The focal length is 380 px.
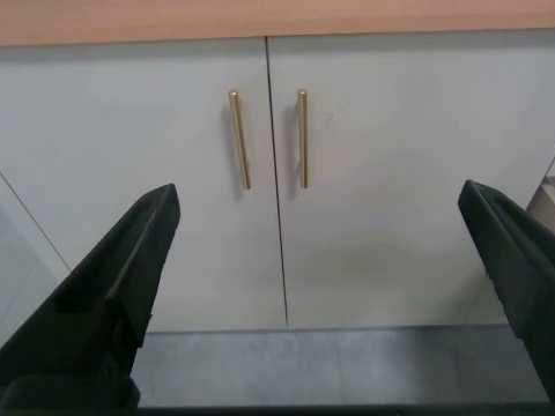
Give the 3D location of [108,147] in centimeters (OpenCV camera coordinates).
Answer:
(-21.9, -7.9, 49.8)

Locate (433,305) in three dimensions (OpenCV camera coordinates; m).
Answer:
(0.334, 0.209, 0.792)

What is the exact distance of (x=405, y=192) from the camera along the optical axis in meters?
0.565

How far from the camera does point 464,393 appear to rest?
83.1cm

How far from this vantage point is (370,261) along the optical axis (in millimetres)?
683

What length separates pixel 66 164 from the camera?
20.33 inches

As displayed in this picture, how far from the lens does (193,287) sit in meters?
0.724

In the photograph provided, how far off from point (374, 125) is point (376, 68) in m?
0.077

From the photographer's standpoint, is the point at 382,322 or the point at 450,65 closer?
the point at 450,65

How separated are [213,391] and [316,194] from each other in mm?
572

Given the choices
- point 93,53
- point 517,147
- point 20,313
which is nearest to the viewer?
point 93,53

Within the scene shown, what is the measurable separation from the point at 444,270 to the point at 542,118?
332 mm

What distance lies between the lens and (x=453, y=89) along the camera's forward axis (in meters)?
0.447

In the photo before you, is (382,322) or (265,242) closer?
(265,242)

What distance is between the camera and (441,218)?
60.8cm

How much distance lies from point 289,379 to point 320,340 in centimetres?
12.3

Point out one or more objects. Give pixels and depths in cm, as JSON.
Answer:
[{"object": "cabinet doors", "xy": [271, 198], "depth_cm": 57.0}]

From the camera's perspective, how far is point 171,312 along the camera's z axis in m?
0.789
